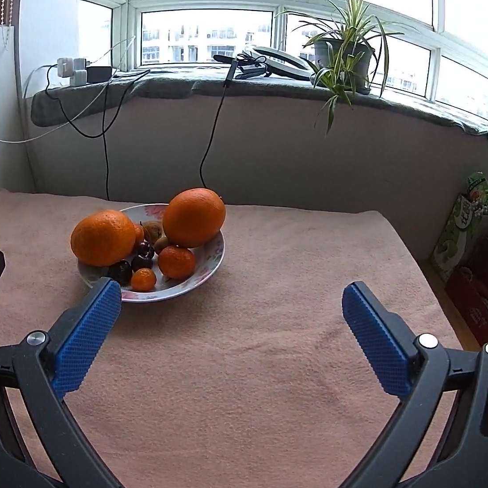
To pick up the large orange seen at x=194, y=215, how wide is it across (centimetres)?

7.4 cm

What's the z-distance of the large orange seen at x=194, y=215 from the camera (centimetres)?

29.3 cm

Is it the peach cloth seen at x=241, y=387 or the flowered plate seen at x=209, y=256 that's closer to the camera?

the peach cloth

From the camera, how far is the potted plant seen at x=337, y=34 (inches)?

17.8 in

